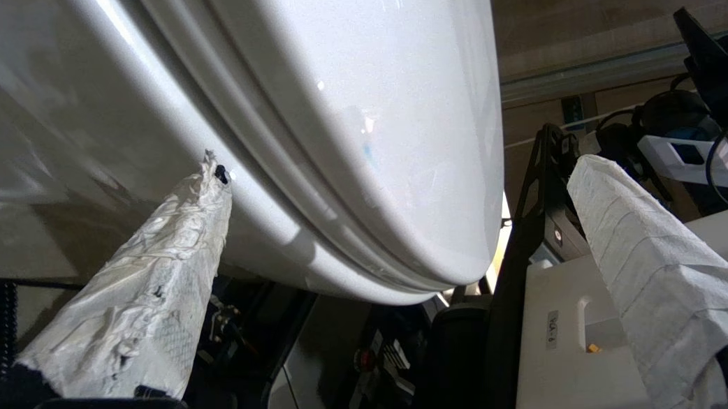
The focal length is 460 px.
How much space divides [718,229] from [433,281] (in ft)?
0.866

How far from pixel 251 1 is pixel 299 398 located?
1.232ft

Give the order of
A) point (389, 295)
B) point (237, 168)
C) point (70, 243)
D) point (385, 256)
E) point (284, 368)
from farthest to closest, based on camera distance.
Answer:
point (70, 243)
point (284, 368)
point (389, 295)
point (385, 256)
point (237, 168)

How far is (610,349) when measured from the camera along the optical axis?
354 mm

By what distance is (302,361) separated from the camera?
419 mm

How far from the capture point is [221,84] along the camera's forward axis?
0.124 meters

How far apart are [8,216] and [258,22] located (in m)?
0.460

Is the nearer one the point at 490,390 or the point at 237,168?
the point at 237,168

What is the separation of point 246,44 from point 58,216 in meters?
0.468

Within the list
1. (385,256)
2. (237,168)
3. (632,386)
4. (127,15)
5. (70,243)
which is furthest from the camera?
(70,243)

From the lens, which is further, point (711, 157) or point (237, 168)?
point (711, 157)

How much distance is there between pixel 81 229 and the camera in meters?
0.498

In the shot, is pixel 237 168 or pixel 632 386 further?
pixel 632 386

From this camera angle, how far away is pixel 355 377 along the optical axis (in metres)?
0.515

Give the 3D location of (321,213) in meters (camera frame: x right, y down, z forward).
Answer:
(-0.015, 0.003, 0.162)

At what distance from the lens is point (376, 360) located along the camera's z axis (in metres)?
0.559

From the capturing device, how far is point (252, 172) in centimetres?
14.6

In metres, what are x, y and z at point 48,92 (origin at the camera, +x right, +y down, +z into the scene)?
(-0.096, -0.034, 0.135)

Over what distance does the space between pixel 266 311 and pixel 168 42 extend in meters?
0.356

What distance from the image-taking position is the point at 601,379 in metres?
0.340

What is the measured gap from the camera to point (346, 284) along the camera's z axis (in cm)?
19.8

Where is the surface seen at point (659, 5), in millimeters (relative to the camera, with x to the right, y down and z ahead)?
(1060, -714, 1615)
